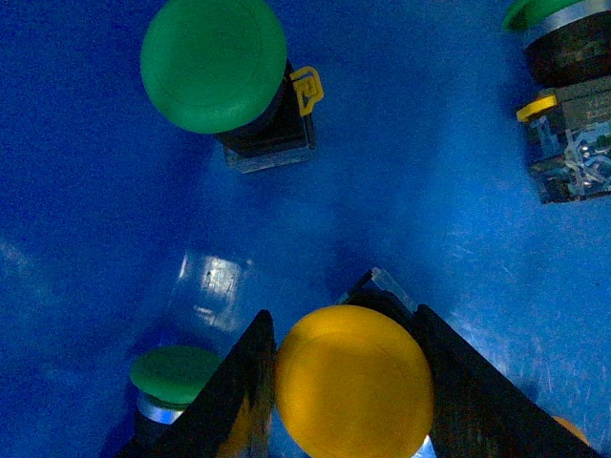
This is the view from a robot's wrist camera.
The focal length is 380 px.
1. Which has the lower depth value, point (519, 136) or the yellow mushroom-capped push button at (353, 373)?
the yellow mushroom-capped push button at (353, 373)
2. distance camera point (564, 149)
127mm
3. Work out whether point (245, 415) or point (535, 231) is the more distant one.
point (535, 231)
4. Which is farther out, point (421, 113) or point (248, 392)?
point (421, 113)
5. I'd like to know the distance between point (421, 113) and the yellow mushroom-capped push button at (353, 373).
121mm
